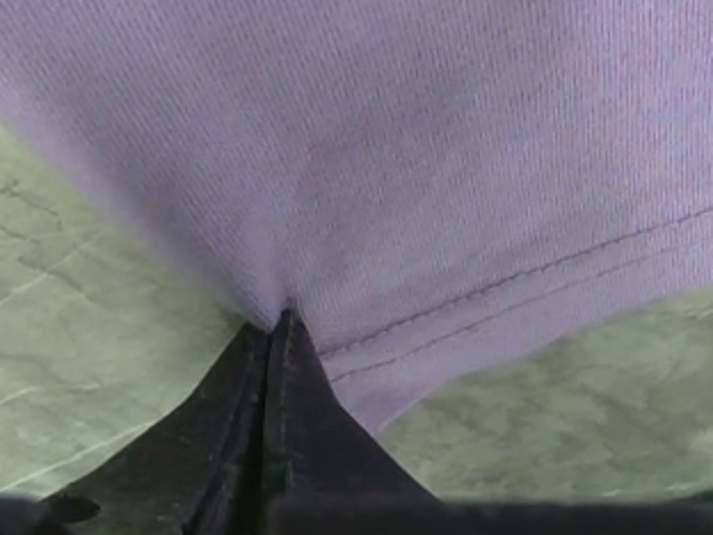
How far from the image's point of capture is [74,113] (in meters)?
0.105

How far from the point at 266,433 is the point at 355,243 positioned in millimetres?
43

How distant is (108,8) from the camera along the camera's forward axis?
0.096 meters

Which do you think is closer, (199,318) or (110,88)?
(110,88)

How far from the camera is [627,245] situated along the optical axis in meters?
0.146

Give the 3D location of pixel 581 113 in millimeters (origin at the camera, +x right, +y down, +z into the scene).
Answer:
(30, -21, 122)

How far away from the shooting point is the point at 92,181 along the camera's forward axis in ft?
0.377

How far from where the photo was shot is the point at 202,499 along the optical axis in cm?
7.7

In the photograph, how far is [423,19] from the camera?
0.106 m

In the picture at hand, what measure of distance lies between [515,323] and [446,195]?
37mm

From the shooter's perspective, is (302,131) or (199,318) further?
(199,318)

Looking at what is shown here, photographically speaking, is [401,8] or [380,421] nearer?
[401,8]

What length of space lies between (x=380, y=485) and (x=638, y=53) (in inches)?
2.64

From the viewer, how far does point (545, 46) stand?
0.369 feet

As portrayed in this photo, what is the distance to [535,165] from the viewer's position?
0.128m

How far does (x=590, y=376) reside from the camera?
182 millimetres

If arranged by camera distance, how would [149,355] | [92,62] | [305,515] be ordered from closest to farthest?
[305,515] → [92,62] → [149,355]

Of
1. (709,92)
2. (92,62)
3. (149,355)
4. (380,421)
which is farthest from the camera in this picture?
(380,421)

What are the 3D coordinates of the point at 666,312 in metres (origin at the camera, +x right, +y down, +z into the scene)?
(0.057, 0.008, 0.169)

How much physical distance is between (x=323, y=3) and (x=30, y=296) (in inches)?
2.49

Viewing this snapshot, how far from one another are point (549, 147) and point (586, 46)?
1.7 cm

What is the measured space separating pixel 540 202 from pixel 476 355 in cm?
3.8

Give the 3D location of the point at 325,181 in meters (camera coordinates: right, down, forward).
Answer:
(-0.004, -0.012, 0.123)
